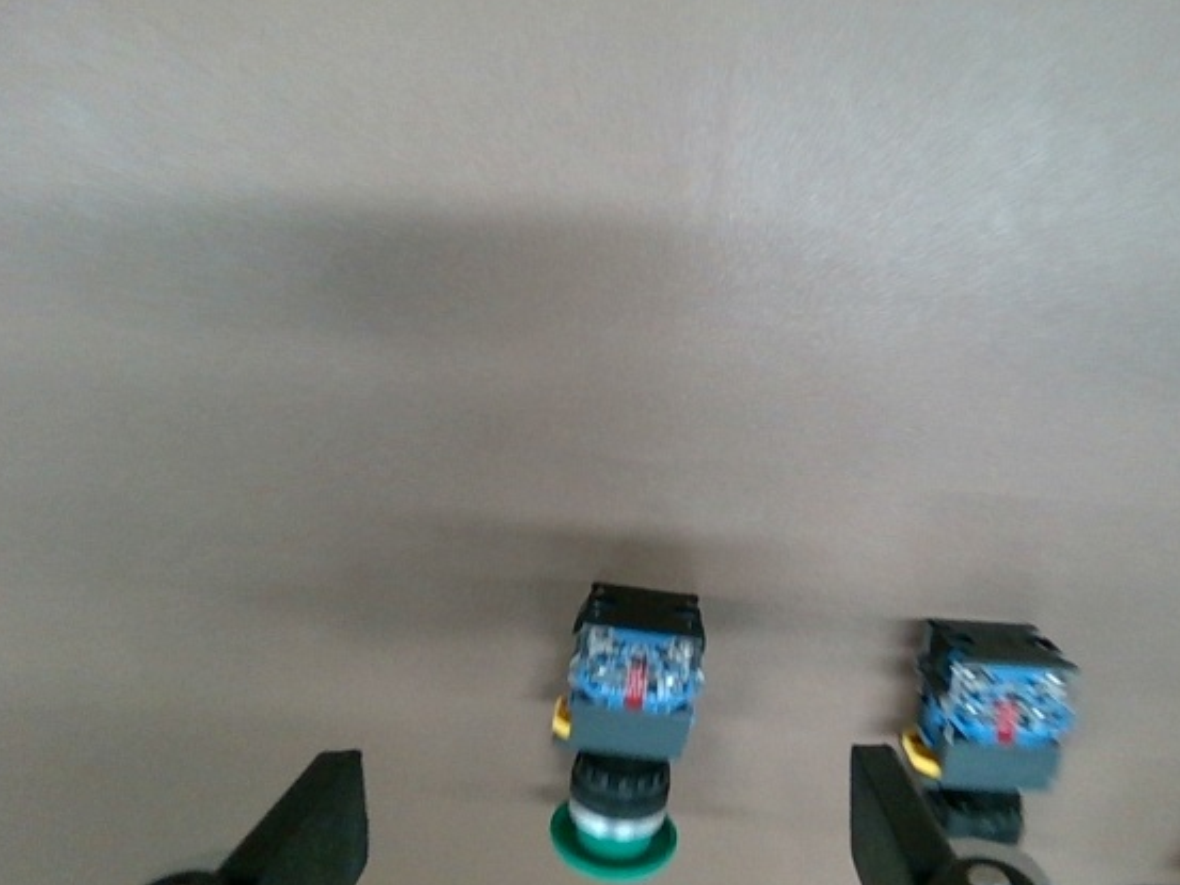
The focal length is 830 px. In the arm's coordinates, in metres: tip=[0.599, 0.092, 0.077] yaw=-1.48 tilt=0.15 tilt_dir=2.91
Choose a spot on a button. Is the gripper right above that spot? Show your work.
Button: pixel (624, 747)
Where the gripper would land: (626, 649)
Offset right in the picture ≈ -0.002 m
Offset up in the picture ≈ -0.028 m
Picture right, in the arm's axes = (cos(yaw), sin(yaw)) = (cos(-1.48), sin(-1.48)) = (0.091, -0.996)
Picture up, in the arm's axes = (-sin(yaw), cos(yaw)) = (0.996, 0.091)
Move = offset right · picture right + offset up · picture up = -0.002 · (0.091, -0.996) + (-0.028) · (0.996, 0.091) = (-0.028, -0.001) m
Target = tip + move = (0.599, 0.092) + (-0.028, -0.001) = (0.571, 0.091) m
Distance to move = √((-0.028)² + (-0.001)²) = 0.028 m
Lined up (within 0.02 m)? 0.028 ≥ 0.02, so no
